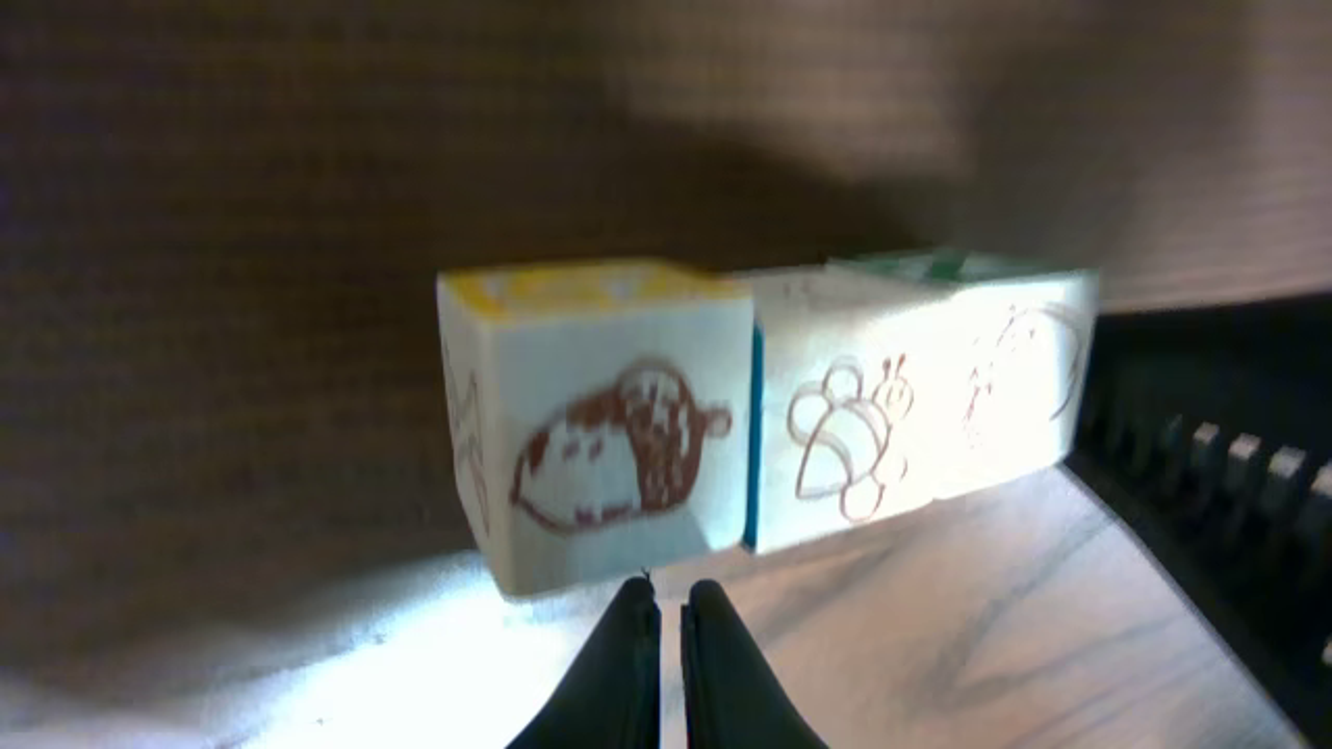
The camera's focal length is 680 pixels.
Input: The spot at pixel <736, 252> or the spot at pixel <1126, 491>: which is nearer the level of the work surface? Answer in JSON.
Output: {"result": "spot at pixel <736, 252>"}
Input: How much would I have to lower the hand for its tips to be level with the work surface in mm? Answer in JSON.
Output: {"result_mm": 17}
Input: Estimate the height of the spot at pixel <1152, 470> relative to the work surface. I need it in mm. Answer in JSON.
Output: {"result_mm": 36}
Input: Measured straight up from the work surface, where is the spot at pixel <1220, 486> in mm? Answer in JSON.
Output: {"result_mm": 42}
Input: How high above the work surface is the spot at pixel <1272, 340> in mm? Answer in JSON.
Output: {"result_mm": 52}
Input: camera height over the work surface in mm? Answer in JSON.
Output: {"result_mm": 90}
